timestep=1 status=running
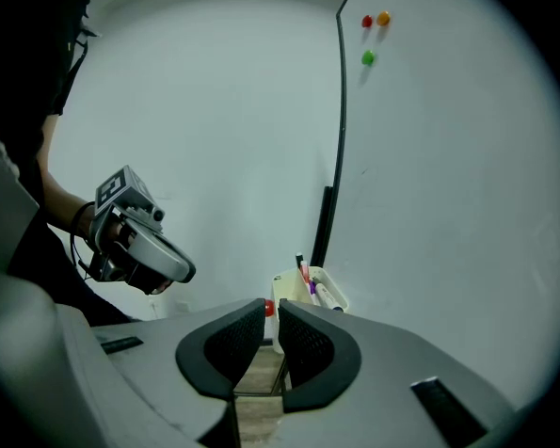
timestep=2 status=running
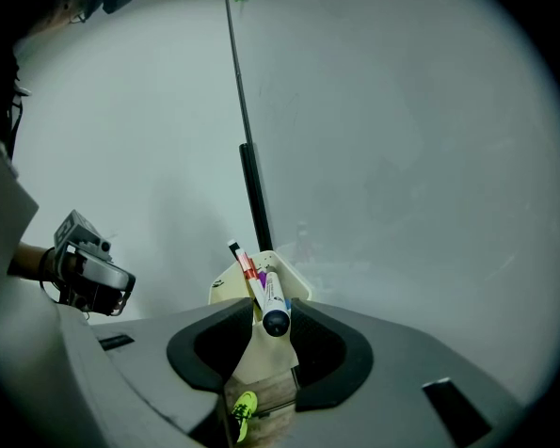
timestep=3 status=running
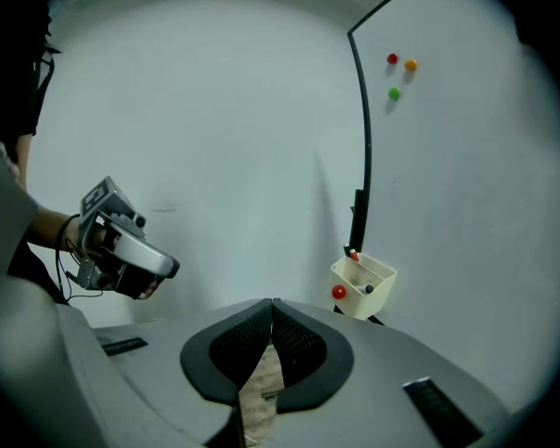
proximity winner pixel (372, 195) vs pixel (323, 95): Pixel (372, 195)
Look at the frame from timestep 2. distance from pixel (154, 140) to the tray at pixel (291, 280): 29.5 in
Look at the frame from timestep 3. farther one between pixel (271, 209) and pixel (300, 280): Pixel (300, 280)
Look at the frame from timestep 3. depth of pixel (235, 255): 27.4 in
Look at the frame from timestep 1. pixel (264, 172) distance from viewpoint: 25.8 in
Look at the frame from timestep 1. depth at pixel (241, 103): 22.2 in
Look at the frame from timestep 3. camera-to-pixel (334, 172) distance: 31.8 in
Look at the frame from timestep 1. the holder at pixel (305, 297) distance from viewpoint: 8.6 in
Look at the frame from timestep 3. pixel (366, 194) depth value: 12.9 in
